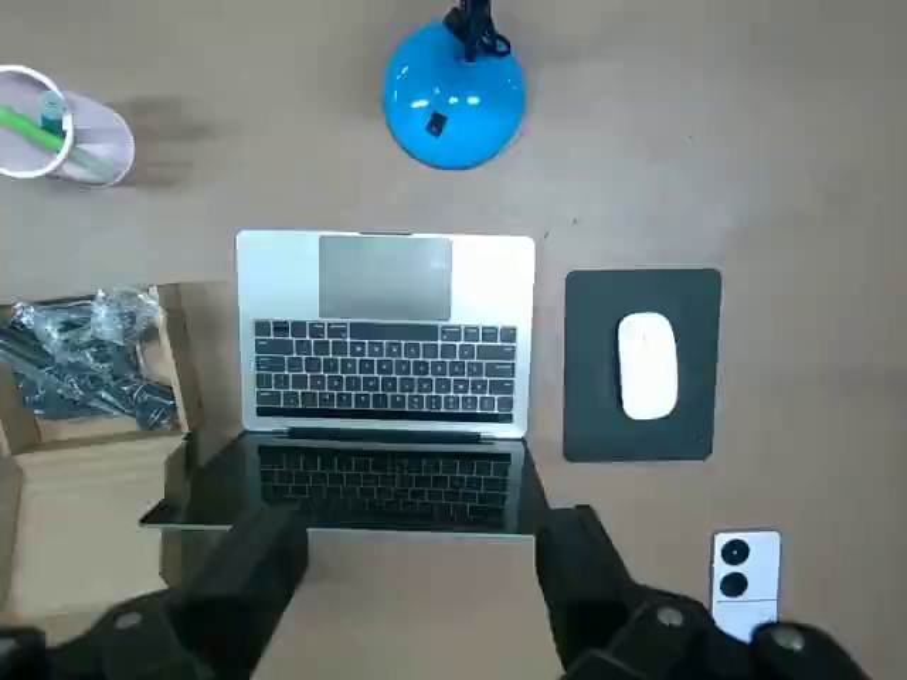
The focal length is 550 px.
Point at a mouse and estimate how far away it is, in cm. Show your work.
Position in the image: (649, 364)
Endpoints: (645, 312), (651, 418)
Size in the image = sqrt((651 - 645)^2 + (418 - 312)^2) = 106 px
Real size: about 11.1 cm
Distance from the camera = focal length * real size / size in the image = 550 * 11.1 / 106 = 57.6 cm
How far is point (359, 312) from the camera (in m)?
0.568
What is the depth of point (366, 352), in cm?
57.4
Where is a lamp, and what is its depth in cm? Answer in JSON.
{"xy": [454, 101], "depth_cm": 53.7}
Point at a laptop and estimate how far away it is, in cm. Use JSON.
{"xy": [387, 354], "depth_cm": 57.5}
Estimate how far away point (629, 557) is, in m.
0.614
